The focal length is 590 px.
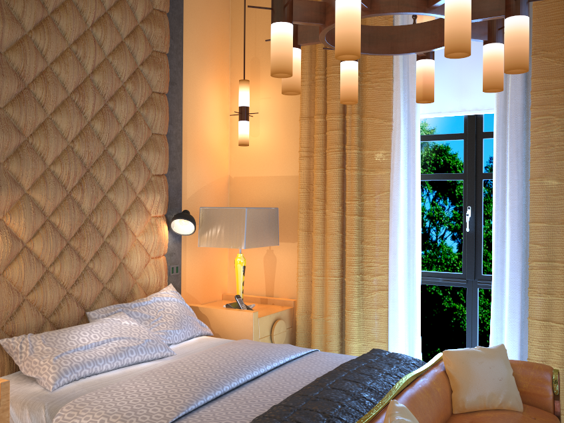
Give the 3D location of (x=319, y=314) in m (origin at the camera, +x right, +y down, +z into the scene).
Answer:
(0.28, 0.78, 4.46)

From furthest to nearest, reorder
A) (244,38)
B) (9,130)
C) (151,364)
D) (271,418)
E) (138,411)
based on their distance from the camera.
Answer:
(244,38) > (151,364) > (9,130) > (138,411) > (271,418)

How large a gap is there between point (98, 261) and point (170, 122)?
1208 millimetres

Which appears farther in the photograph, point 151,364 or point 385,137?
point 385,137

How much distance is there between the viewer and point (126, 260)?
3.95 metres

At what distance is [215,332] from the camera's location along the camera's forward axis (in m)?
4.34

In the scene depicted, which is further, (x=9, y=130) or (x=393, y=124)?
(x=393, y=124)

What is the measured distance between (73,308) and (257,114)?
2257mm

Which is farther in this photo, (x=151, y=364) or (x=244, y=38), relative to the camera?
(x=244, y=38)

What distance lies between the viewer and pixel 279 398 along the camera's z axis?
271cm

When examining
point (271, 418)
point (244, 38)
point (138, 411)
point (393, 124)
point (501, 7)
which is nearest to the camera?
point (501, 7)

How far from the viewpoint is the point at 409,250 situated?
14.0 feet

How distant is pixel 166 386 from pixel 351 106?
97.3 inches

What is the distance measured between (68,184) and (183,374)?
1.37m

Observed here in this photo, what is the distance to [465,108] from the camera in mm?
4351

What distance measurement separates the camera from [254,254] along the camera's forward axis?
4.99 metres

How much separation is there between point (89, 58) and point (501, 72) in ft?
7.91

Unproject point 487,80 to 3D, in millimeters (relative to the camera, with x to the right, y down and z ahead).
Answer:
(887, -563, 2537)

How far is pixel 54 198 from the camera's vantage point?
3403 mm

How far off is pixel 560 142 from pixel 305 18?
2191 mm

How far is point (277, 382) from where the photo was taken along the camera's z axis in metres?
2.96

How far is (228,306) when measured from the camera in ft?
14.3

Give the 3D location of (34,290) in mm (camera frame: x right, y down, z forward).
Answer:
(-1387, 445, 3324)
